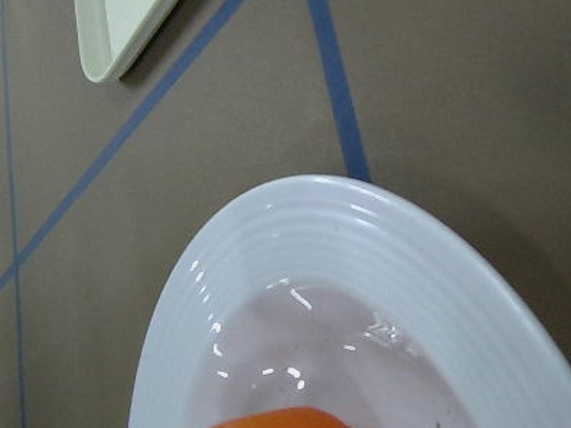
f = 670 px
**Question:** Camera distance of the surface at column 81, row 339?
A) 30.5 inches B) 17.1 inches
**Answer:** B) 17.1 inches

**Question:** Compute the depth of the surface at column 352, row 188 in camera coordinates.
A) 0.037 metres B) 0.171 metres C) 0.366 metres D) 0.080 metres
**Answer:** B) 0.171 metres

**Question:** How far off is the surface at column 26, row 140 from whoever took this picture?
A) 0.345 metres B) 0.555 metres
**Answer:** B) 0.555 metres

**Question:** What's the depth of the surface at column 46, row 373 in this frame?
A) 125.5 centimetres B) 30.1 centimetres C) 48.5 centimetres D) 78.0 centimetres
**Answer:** C) 48.5 centimetres

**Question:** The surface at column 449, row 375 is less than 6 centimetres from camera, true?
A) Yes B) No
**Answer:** B) No

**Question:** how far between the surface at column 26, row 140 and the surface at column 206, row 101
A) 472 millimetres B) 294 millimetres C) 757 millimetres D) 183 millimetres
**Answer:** B) 294 millimetres

